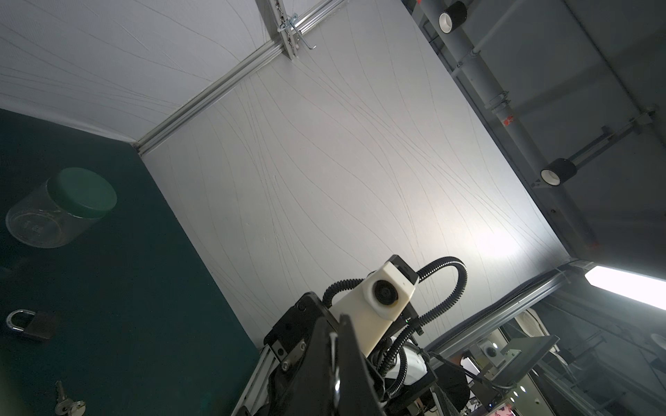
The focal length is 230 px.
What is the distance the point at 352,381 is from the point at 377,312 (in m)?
0.142

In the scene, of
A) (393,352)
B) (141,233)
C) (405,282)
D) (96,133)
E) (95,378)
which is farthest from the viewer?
(96,133)

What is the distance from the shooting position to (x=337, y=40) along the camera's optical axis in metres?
0.753

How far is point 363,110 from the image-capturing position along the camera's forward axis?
74.4 centimetres

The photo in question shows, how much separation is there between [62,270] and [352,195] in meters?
0.638

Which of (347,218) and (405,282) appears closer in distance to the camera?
(405,282)

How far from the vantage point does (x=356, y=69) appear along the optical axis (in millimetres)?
748

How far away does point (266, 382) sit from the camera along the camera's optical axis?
0.240 ft

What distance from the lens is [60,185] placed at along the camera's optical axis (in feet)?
1.125

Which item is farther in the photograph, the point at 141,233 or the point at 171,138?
the point at 171,138

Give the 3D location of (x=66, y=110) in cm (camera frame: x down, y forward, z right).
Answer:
(-19.1, 53.7, -60.4)

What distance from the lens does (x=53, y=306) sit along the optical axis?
0.350 m

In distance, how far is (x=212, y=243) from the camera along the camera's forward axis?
2.504ft

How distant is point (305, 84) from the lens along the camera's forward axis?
757 mm

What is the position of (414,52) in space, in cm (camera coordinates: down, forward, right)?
(-43.5, 73.7, 27.1)

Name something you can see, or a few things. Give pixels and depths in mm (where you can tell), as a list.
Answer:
- strip lamp [626, 285]
- jar [61, 205]: 345 mm

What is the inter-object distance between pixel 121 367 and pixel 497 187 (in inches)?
37.97

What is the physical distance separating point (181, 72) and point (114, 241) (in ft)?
1.433
